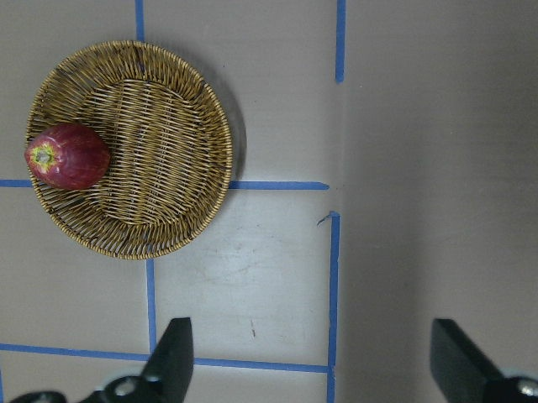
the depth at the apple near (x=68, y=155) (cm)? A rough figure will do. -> 42 centimeters
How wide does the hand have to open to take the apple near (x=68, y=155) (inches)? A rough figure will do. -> 3 inches
